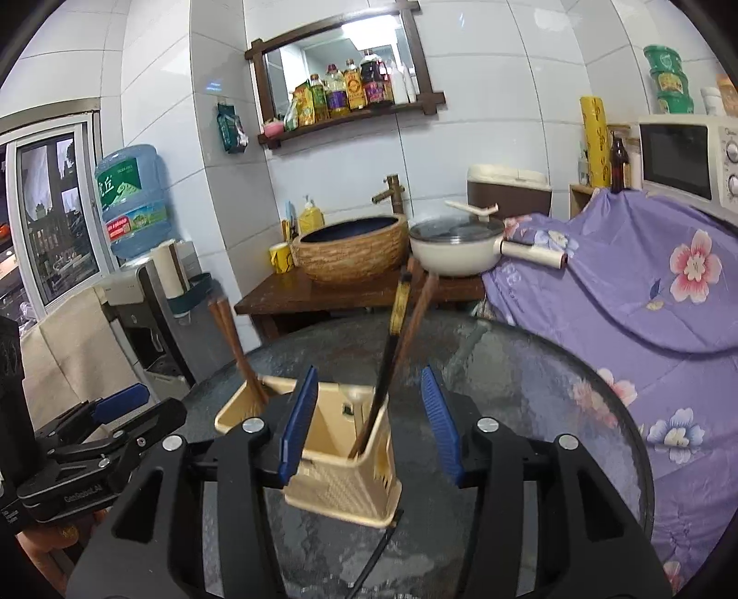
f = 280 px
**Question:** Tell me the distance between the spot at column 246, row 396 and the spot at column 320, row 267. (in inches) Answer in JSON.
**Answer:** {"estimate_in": 23.8}

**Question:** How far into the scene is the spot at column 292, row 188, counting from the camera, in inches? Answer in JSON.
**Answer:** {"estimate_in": 45.8}

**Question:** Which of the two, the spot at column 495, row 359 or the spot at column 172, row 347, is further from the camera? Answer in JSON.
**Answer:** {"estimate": "spot at column 172, row 347"}

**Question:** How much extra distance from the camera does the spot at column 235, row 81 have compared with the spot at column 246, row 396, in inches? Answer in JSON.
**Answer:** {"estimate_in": 23.4}

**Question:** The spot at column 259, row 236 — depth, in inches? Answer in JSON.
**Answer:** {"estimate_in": 42.5}

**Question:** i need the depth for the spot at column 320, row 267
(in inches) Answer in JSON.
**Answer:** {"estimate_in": 32.4}

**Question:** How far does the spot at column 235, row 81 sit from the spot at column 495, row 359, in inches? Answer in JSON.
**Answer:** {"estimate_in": 53.0}

